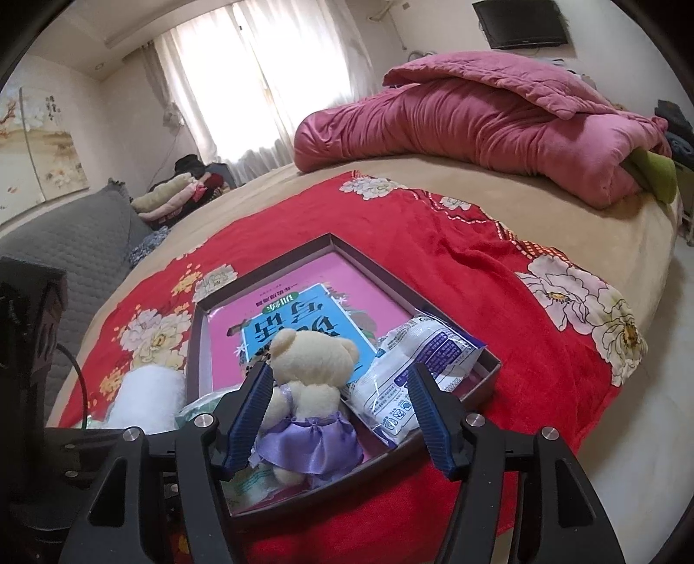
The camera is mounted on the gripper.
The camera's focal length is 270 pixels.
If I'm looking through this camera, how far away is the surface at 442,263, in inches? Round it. 11 in
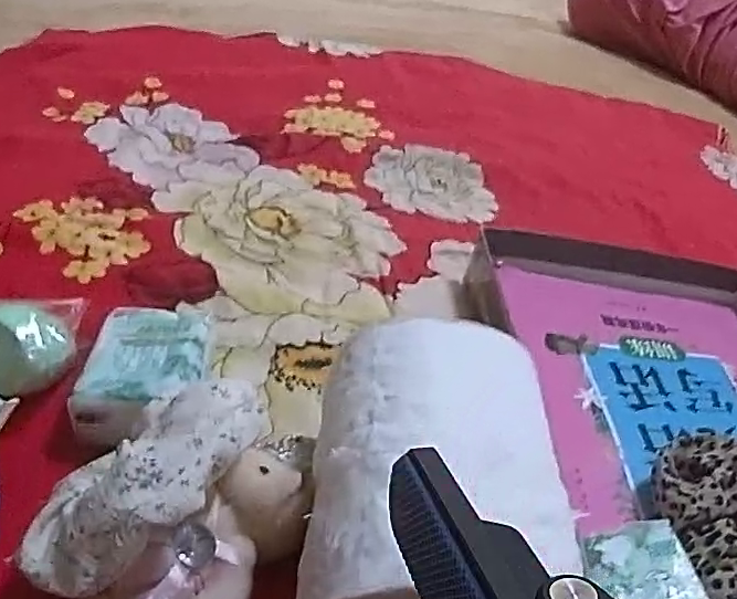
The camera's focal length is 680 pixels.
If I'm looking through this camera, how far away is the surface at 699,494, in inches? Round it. 10 in
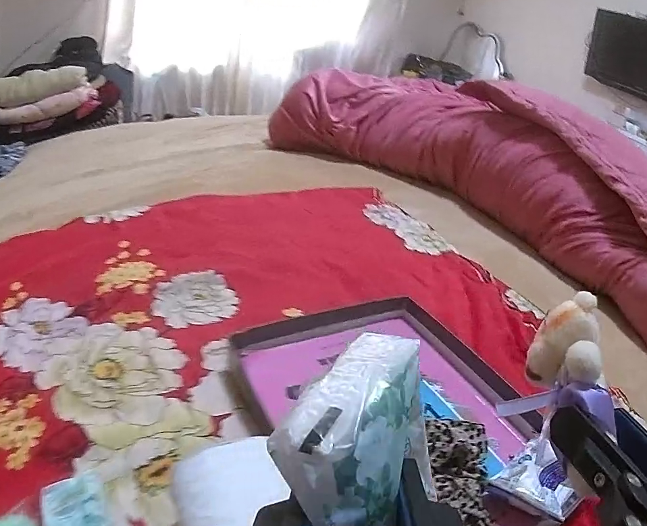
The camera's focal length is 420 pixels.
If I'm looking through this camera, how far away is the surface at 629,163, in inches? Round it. 23 in
